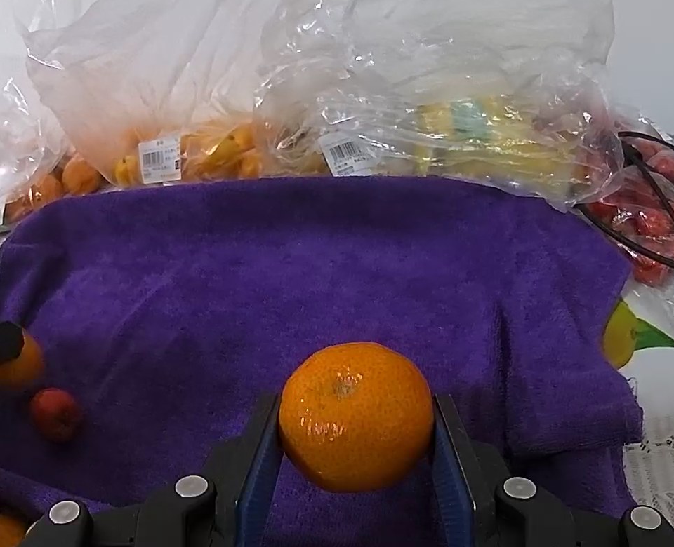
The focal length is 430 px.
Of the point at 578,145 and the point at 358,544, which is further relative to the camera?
the point at 578,145

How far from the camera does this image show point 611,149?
17.1 centimetres

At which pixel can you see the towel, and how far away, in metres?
(276,275), 0.234 metres

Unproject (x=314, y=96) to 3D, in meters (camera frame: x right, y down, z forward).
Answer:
(-0.014, -0.108, 0.249)

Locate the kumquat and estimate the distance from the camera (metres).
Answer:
(21, 362), 0.161 metres

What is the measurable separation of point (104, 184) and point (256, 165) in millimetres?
180

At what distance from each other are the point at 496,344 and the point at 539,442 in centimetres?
5.3

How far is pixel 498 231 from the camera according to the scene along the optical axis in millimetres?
215

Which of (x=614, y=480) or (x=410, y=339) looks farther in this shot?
(x=410, y=339)

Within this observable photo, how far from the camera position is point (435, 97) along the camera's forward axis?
0.22 meters

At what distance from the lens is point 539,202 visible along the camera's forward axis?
8.15 inches

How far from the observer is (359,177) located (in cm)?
24.4

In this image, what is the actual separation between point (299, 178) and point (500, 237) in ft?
0.39

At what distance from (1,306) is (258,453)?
243 mm

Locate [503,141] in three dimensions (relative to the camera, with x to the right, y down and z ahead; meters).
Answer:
(0.087, -0.071, 0.211)

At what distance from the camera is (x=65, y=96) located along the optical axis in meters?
0.22

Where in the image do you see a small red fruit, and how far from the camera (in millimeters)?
[55, 414], 152 millimeters

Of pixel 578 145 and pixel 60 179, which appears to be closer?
pixel 578 145

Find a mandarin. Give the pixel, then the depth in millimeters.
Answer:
[354, 424], 94 millimeters

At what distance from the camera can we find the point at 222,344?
198 millimetres

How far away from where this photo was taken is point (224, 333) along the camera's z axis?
204mm
